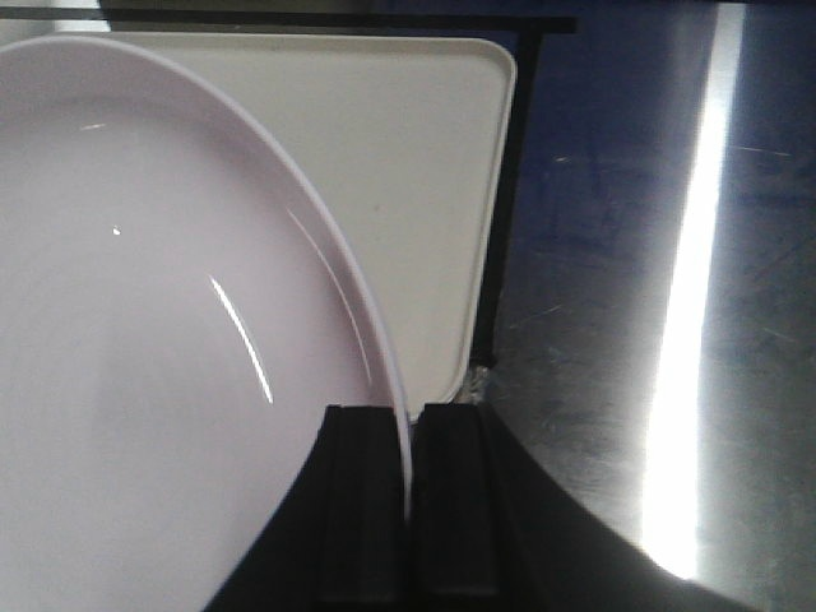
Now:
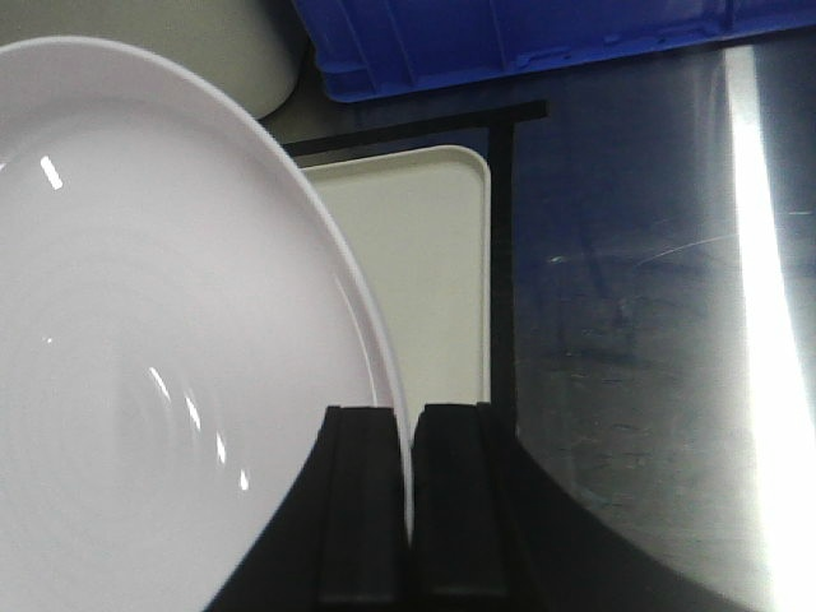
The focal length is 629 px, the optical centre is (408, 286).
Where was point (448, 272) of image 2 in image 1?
[459, 153]
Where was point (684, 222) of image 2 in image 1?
[681, 146]
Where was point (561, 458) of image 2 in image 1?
[536, 321]
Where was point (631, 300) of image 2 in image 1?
[622, 203]
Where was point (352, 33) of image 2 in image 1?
out of view
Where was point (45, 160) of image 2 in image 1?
out of view
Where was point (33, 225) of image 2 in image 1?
out of view
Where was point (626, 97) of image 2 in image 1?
[650, 30]
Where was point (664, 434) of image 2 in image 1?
[629, 314]
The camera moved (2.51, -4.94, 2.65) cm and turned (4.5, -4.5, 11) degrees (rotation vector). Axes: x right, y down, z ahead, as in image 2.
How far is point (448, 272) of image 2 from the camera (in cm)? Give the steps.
Match in image 1: (459, 153)
Lens distortion: small
Without the rotation = (459, 153) rotated by (-4.5, 4.5, -11) degrees = (486, 191)
Disparity in y = 191 − 272 = -81 px
Pixels from centre = 191 − 286 = -95 px
Depth = (focal length × move down − pixels from centre × move ahead) ÷ disparity = (629 × (-4.94) − (-95) × 2.65) ÷ (-81) = (-3107.26 − (-251.75)) ÷ (-81) = -2855.51 ÷ (-81) = 35.3 cm
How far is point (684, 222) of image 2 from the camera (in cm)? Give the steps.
Match in image 1: (681, 146)
Lens distortion: small
Without the rotation = (681, 146) rotated by (-4.5, 4.5, -11) degrees = (708, 138)
Disparity in y = 138 − 222 = -84 px
Pixels from centre = 138 − 286 = -148 px
Depth = (focal length × move down − pixels from centre × move ahead) ÷ disparity = (629 × (-4.94) − (-148) × 2.65) ÷ (-84) = (-3107.26 − (-392.2)) ÷ (-84) = -2715.06 ÷ (-84) = 32.3 cm
